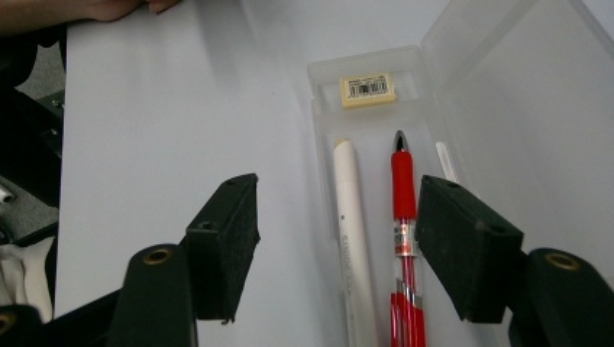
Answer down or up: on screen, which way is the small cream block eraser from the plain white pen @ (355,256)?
up
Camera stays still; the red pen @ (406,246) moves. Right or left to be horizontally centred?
left
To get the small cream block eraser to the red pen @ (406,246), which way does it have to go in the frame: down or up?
down
